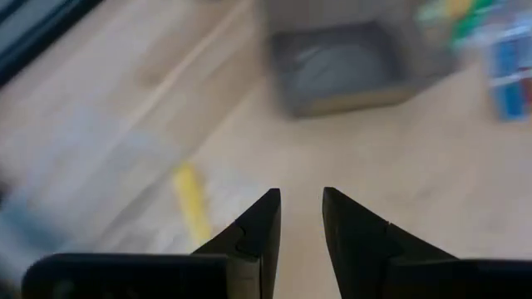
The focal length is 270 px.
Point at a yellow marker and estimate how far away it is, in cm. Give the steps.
Pixel: (191, 206)
Endpoints: (180, 206), (203, 201)
Span in the image = sqrt((203 - 180)^2 + (206 - 201)^2) = 24 px
Physical span: about 2.8 cm
Depth = focal length * physical span / span in the image = 270 * 2.8 / 24 = 31.5 cm
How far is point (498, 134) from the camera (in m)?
0.371
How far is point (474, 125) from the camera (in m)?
0.372
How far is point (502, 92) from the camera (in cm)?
38.3
